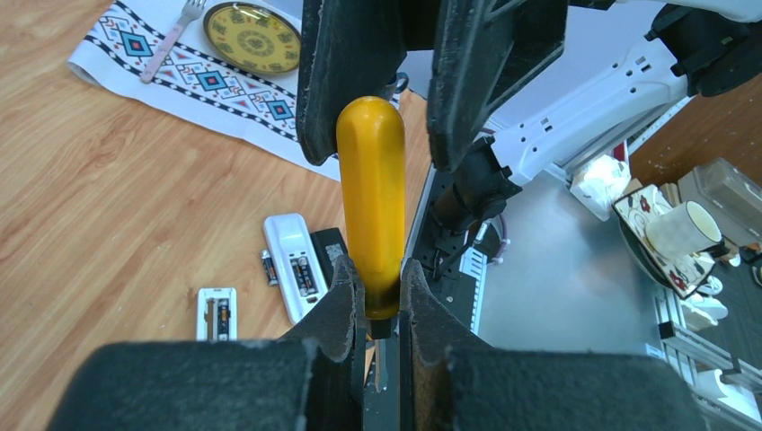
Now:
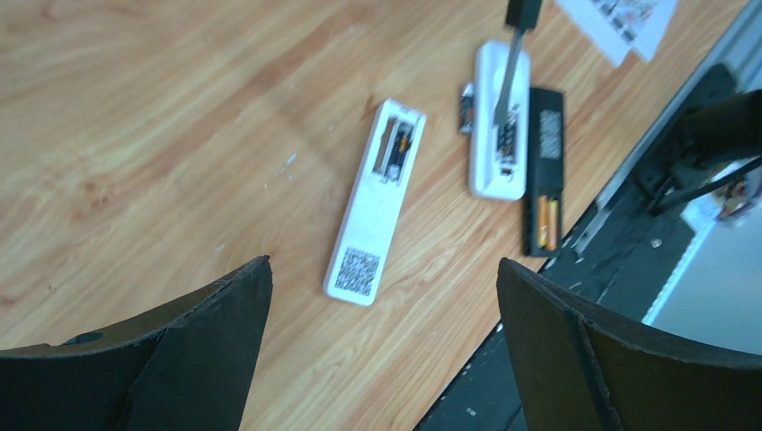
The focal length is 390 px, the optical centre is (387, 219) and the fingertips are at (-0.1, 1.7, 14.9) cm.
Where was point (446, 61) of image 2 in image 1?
[243, 240]
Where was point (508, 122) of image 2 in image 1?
[301, 265]
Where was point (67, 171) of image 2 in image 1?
out of view
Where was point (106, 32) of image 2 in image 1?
out of view
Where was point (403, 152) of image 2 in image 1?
[227, 320]
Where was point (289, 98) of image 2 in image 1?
[120, 318]
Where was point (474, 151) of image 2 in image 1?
[284, 294]
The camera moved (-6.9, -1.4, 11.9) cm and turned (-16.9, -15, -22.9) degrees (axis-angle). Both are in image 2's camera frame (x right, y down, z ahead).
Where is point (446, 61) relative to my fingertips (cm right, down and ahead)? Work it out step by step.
Same point in image 1: (243, 240)
Lens distortion: small
Without the rotation = (243, 240) rotated by (16.9, 15, 22.9) degrees = (371, 90)
Parallax in x = 371 − 446 = -75 px
Pixels from centre = 371 − 387 = -16 px
Depth = (focal length × move right − pixels from centre × move ahead) / parallax = (390 × (-6.9) − (-16) × 11.9) / (-75) = (-2691 − (-190.4)) / (-75) = -2500.6 / (-75) = 33.3 cm
Right of the camera = (x − centre x) × depth / focal length = (446 − 387) × 33.3 / 390 = 5.0 cm
Down from the camera = (y − centre y) × depth / focal length = (61 − 219) × 33.3 / 390 = -13.5 cm
From the fingertips = (right, down, depth) − fingertips = (5.0, -13.5, 33.3) − (-0.1, 1.7, 14.9) = (5.1, -15.2, 18.4) cm
Is that point where the fingertips would close? no
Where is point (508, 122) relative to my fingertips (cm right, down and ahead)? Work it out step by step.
Same point in image 1: (301, 265)
Lens distortion: small
Without the rotation = (301, 265) rotated by (16.9, 15, 22.9) degrees = (414, 135)
Parallax in x = 414 − 508 = -94 px
Pixels from centre = 414 − 387 = 27 px
Depth = (focal length × move right − pixels from centre × move ahead) / parallax = (390 × (-6.9) − 27 × 11.9) / (-94) = (-2691 − 321.3) / (-94) = -3012.3 / (-94) = 32.0 cm
Right of the camera = (x − centre x) × depth / focal length = (508 − 387) × 32.0 / 390 = 9.9 cm
Down from the camera = (y − centre y) × depth / focal length = (122 − 219) × 32.0 / 390 = -8.0 cm
From the fingertips = (right, down, depth) − fingertips = (9.9, -8.0, 32.0) − (-0.1, 1.7, 14.9) = (10.0, -9.7, 17.1) cm
Is that point where the fingertips would close? no
